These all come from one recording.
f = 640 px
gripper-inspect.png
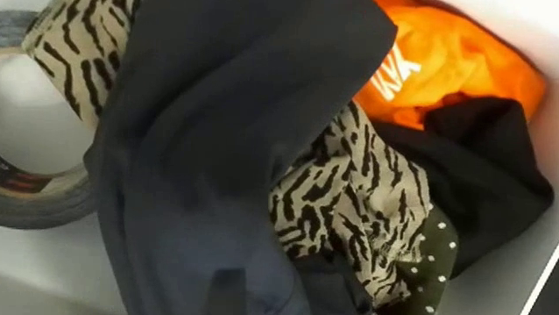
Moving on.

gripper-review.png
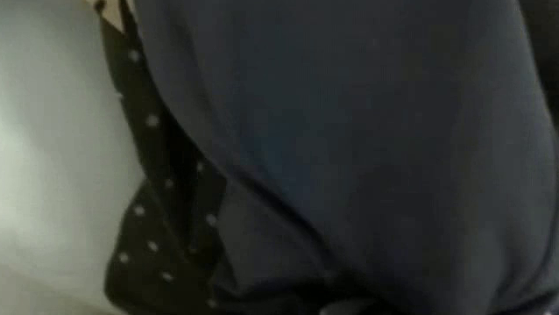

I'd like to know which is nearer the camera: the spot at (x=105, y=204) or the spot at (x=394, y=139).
the spot at (x=394, y=139)
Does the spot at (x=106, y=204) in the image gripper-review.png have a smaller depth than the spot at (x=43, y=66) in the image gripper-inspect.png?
yes
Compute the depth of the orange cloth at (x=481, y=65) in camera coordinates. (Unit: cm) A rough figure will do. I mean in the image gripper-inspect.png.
38 centimeters
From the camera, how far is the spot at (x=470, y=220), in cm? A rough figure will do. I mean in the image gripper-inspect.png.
38 centimeters
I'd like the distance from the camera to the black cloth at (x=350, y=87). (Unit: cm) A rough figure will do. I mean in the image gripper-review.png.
12 centimeters
